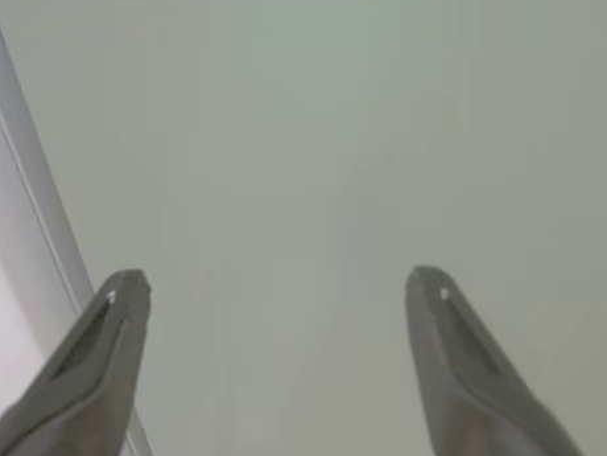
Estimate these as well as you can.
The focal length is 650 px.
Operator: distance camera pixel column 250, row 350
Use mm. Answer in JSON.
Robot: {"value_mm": 381}
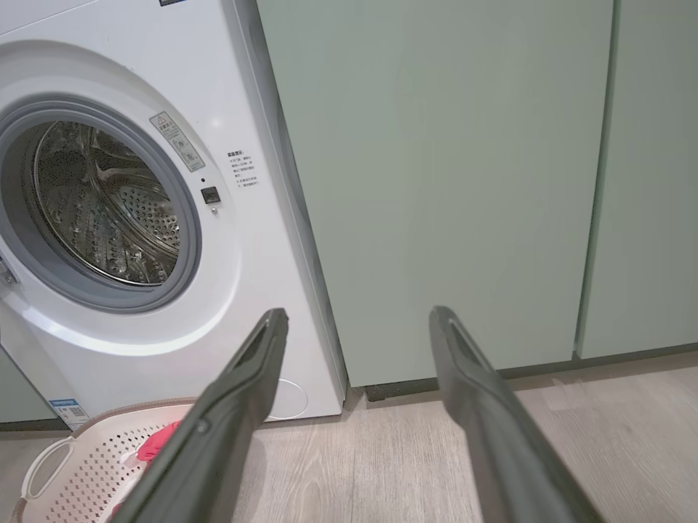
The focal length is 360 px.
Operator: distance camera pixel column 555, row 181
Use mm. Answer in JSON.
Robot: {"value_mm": 521}
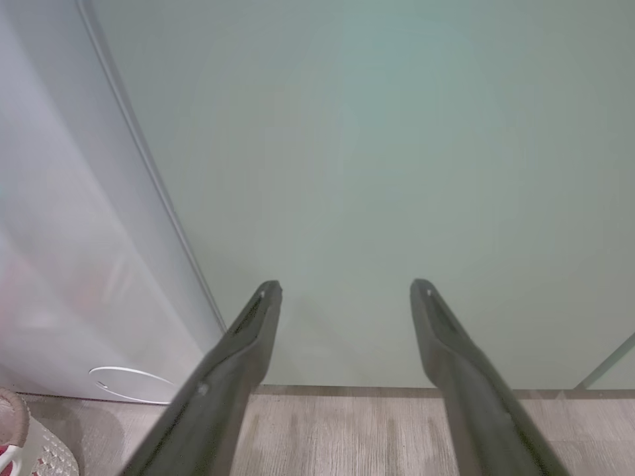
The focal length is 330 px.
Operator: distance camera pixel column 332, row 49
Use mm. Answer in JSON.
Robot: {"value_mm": 171}
